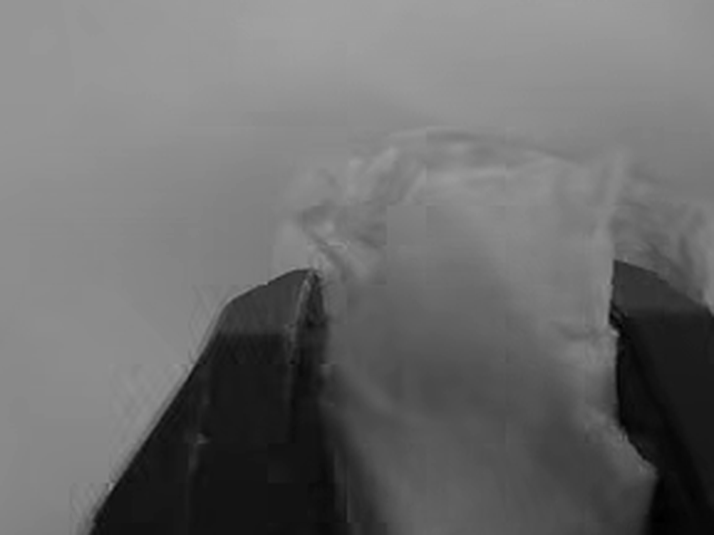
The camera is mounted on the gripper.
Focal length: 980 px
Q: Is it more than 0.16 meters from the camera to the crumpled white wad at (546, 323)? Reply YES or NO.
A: NO.
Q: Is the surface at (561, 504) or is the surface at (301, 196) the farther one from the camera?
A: The surface at (301, 196).
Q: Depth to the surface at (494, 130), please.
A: Roughly 0.129 meters.
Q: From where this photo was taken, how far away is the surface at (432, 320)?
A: Roughly 0.072 meters.
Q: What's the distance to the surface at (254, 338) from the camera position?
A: Roughly 0.073 meters.
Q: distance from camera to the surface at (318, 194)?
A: Roughly 0.103 meters.
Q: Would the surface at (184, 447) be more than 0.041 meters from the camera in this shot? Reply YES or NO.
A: YES.
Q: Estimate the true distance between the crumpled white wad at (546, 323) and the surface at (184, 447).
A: Roughly 0.026 meters.
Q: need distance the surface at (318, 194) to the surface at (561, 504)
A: Roughly 0.048 meters.
